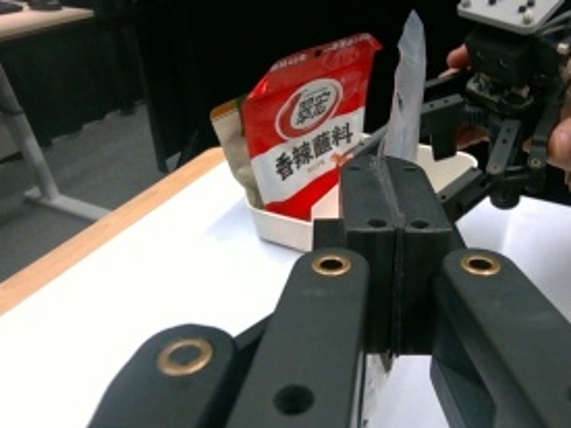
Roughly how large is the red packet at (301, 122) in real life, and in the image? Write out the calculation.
Actual size: about 17.6 cm
Edges: (282, 213), (318, 46)
Size in the image = sqrt((318 - 282)^2 + (213 - 46)^2) = 171 px
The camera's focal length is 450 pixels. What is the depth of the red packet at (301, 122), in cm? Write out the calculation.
Distance from the camera = focal length * actual size / size in the image = 450 * 17.6 / 171 = 46.3 cm
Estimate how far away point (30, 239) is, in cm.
164.2
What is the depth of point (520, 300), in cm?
7.0
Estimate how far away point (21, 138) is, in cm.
164.1
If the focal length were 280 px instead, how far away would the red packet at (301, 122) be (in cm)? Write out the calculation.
Distance from the camera = focal length * actual size / size in the image = 280 * 17.6 / 171 = 28.8 cm
